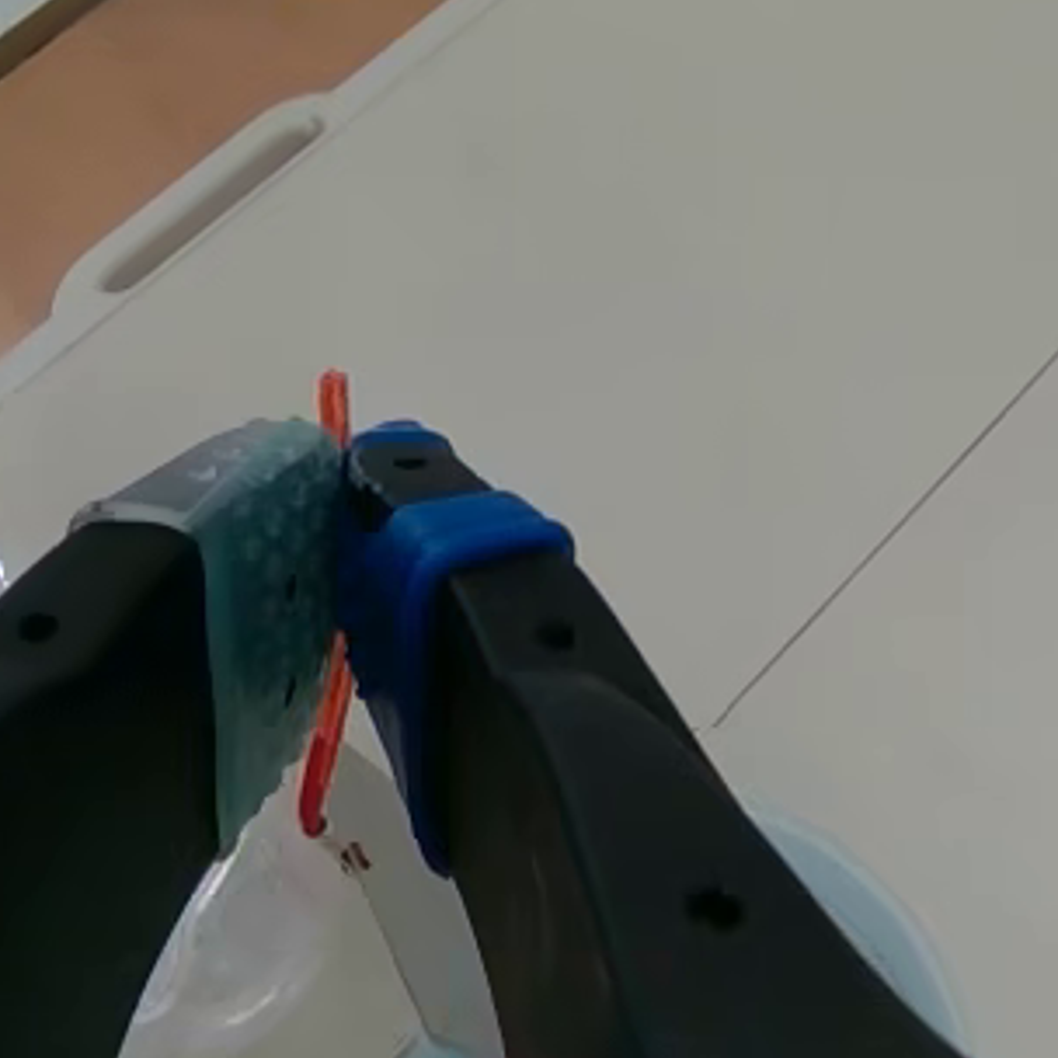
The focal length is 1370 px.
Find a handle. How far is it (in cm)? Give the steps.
Position in the image: (266, 144)
Edges: (57, 313), (326, 97)
Size in the image = sqrt((326 - 57)**2 + (313 - 97)**2) = 345 px
True size ~ 13.2 cm
Depth = focal length * true size / size in the image = 1370 * 13.2 / 345 = 52.4 cm
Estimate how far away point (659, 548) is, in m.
0.379
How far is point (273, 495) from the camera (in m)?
0.115
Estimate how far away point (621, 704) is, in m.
0.084
